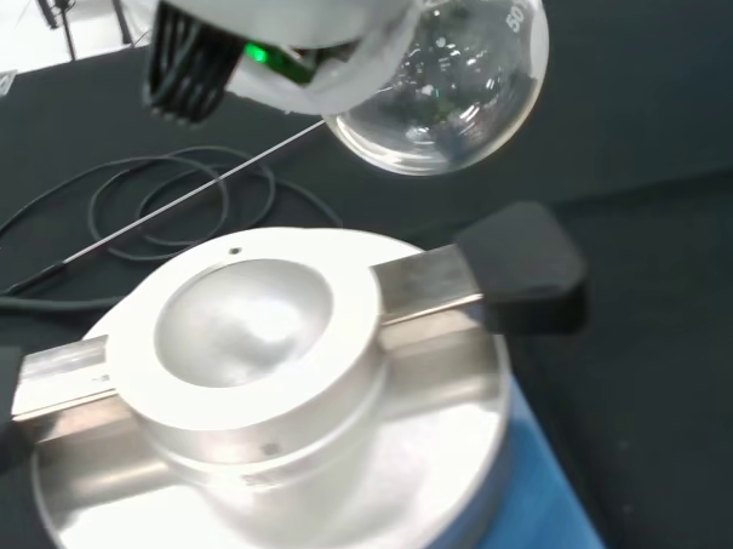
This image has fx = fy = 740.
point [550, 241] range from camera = 0.212 m.
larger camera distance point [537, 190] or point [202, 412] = Point [537, 190].
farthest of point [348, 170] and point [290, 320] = Point [348, 170].
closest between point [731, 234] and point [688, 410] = Point [688, 410].
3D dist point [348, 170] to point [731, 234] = 0.223 m.
